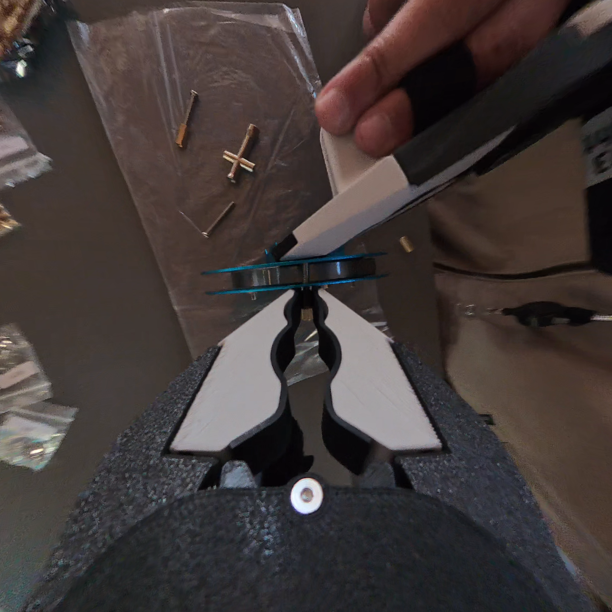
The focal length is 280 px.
Give me the range from the camera to the point at <144, 206>. Use millimeters. around 227 mm
Give me the range from the camera to the point at <60, 140>. Use millimeters. around 216 mm
Give me the range from the camera to the point at <250, 404>. Use millimeters. around 73 mm
Give me the range from the camera to the point at <132, 419>. Use millimeters. around 238 mm
